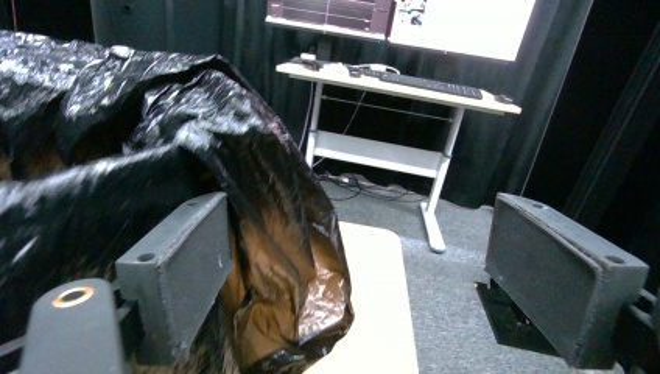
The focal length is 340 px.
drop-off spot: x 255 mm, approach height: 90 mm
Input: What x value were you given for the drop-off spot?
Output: The drop-off spot's x value is 255 mm.
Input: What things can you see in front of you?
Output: I can see a shiny black plastic bag, a pale tabletop, a white desk with a keyboard and screens, dark curtains and a grey carpet.
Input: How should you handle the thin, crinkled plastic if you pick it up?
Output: Pinch a gathered fold and lift slowly to avoid tearing.
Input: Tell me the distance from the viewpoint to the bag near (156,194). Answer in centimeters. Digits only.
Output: 7
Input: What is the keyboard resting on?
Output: The keyboard is on the white desk, below the screens.
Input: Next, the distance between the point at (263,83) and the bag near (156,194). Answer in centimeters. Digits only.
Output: 213
